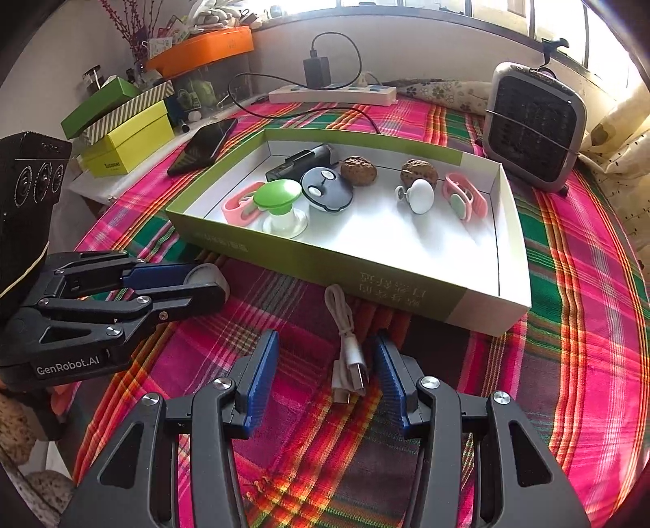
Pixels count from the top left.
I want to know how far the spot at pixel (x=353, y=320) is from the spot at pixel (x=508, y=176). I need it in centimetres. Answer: About 24.5cm.
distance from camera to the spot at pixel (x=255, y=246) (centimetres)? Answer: About 14.2cm.
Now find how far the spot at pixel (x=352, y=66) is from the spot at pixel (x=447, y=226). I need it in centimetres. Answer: About 49.1cm.
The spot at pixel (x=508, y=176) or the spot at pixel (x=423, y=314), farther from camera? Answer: The spot at pixel (x=508, y=176).
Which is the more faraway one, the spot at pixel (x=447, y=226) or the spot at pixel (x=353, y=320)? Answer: The spot at pixel (x=447, y=226).
